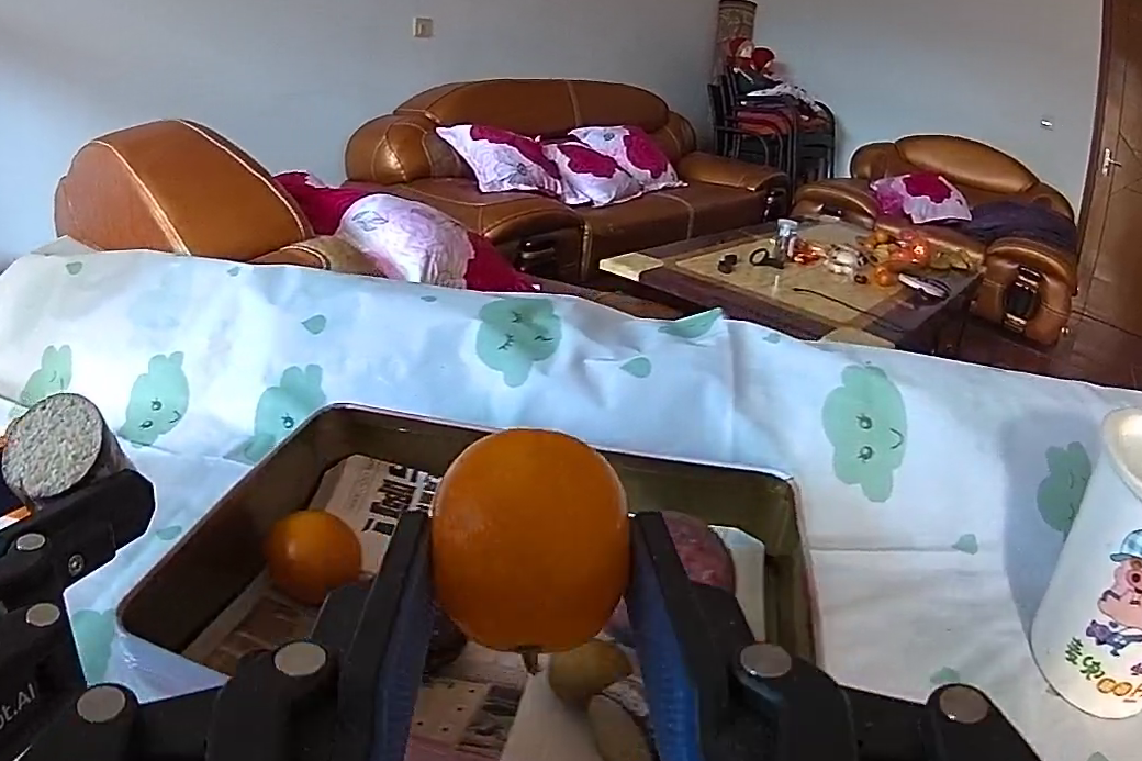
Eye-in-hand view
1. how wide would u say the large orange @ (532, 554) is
Close to 3.2 cm.
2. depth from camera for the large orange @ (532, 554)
The depth is 10.1 cm.
